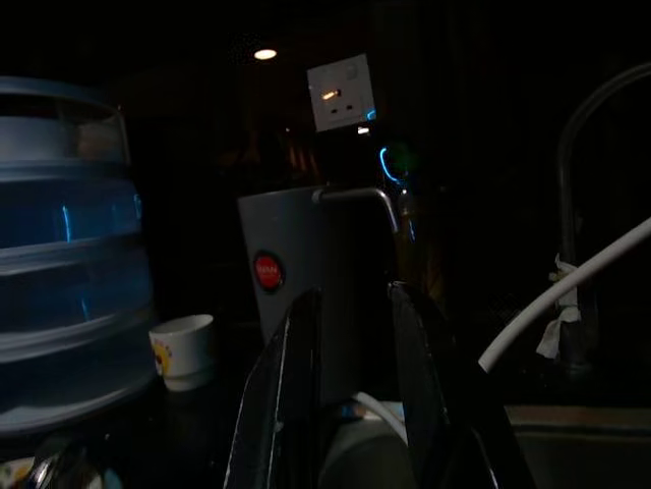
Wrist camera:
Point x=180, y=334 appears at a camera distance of 514mm.
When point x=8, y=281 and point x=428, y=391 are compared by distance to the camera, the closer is point x=428, y=391.
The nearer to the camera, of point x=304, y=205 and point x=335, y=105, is point x=304, y=205.
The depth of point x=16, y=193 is 465mm.
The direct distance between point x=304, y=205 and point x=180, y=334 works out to 248mm.
